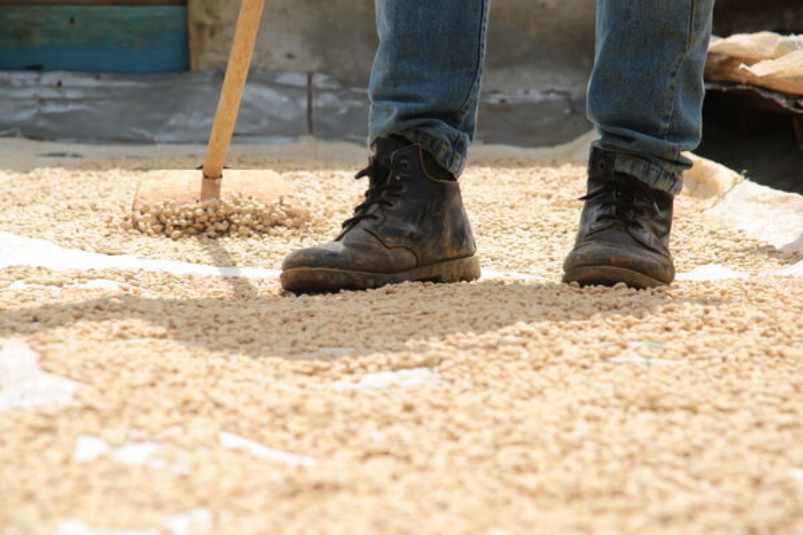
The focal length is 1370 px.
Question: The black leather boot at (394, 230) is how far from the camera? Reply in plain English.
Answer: Close to 1.9 metres.

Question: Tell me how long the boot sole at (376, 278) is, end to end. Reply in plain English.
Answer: It's 0.3 metres long.

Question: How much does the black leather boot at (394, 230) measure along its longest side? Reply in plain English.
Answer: Around 0.3 metres, longest side.

